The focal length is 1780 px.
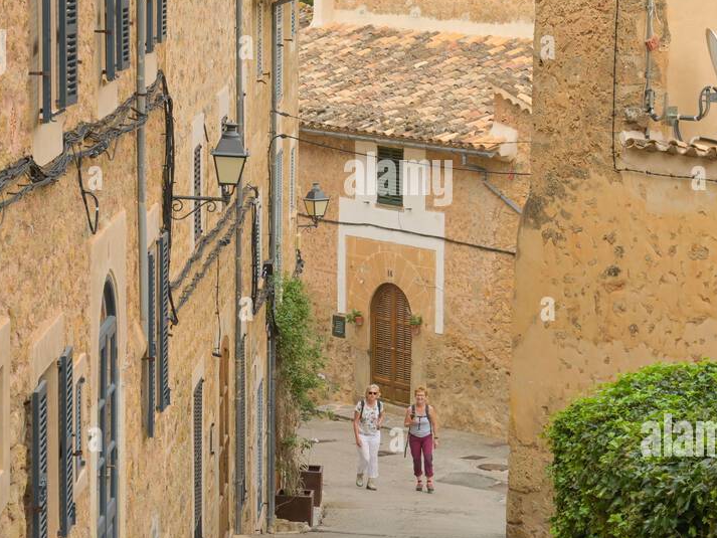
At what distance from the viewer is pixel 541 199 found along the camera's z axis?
1837cm

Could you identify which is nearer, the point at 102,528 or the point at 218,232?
the point at 102,528

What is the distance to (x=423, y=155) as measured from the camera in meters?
30.8

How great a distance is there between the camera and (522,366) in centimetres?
1867

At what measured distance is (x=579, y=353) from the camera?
18.2 metres

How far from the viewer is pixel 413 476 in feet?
89.0

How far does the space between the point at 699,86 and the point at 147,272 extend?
284 inches

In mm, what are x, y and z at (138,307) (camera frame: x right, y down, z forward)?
(-1621, 281, 13136)

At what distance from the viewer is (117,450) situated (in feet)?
40.1

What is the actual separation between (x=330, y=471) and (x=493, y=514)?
4.24 metres

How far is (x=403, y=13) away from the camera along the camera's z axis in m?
35.3

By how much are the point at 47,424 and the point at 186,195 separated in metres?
5.54

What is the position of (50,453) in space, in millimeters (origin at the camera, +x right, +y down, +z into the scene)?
(-1735, 1037, 10093)

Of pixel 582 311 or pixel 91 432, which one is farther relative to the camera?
pixel 582 311

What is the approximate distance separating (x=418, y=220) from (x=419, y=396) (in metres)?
7.40

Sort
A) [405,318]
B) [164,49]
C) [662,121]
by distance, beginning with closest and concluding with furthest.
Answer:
[164,49] < [662,121] < [405,318]

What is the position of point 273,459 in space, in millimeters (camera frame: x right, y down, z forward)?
(-1140, 2537, 23834)

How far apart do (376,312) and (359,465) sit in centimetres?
681

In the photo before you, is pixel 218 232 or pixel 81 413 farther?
pixel 218 232

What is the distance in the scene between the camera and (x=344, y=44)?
3539cm

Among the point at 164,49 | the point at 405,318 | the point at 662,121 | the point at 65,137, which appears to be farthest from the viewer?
the point at 405,318

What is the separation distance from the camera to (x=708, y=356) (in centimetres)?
1723

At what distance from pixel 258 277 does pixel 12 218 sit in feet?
43.4
